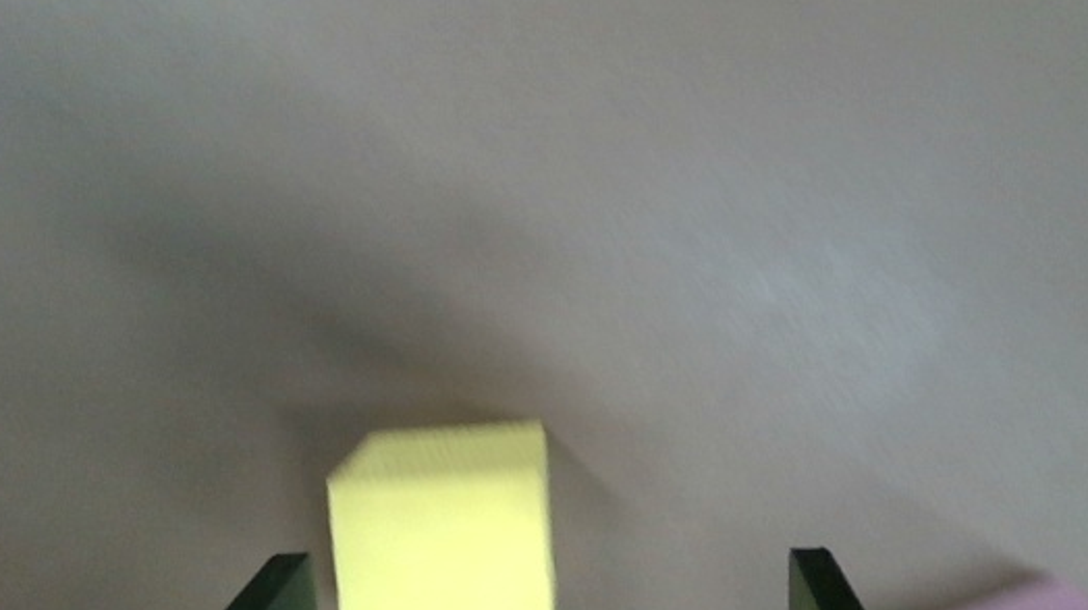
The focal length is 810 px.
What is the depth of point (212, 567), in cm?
27.8
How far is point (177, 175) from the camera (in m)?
0.271
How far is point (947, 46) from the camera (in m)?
0.289
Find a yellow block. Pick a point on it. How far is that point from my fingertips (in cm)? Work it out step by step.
Where the fingertips would meet: pixel (554, 561), depth ≈ 16.4 cm
Yellow block: pixel (439, 509), depth ≈ 22.5 cm
Forward = object depth - fingertip depth = 22.5 - 16.4 = 6.1 cm
Right of the fingertips ≈ -3.6 cm
Down from the fingertips ≈ 0.8 cm
Straight-line distance = √(forward² + right² + down²) = √(6.1² + (-3.6)² + 0.8²) = 7.1 cm
